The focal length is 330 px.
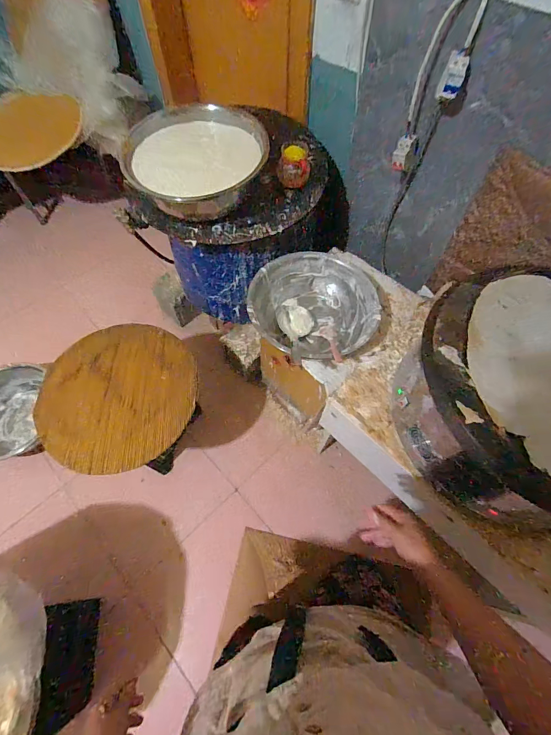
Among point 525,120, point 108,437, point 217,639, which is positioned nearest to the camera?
point 525,120

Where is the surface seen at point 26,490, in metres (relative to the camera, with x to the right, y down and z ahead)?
(-1.143, 0.563, 1.537)

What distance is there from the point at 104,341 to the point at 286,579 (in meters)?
1.06

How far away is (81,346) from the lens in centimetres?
113.0

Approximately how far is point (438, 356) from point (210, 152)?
2.792 feet

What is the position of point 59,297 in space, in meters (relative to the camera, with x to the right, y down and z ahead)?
(-1.227, -0.396, 1.900)

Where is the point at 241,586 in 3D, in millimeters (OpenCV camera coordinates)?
(-122, 789, 1206)

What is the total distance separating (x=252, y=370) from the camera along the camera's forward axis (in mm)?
1446

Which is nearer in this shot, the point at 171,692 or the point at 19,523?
the point at 171,692

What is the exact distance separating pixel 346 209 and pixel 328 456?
0.99m

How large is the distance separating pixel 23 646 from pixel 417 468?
3.209 ft

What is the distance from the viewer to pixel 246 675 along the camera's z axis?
43.2 cm

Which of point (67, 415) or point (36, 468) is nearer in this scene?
point (67, 415)

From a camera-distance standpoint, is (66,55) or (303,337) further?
(66,55)

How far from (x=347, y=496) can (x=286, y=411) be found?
43.1 cm

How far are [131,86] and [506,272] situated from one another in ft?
6.31

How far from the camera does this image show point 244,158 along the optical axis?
3.254ft

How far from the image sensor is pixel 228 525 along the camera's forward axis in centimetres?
128.8

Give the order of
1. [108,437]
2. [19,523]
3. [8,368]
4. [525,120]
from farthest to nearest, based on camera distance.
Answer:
[8,368], [19,523], [108,437], [525,120]

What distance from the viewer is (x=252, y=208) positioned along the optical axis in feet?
3.11

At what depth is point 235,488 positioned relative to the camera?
4.515 feet

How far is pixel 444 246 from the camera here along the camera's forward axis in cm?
108.0

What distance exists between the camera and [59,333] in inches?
75.26
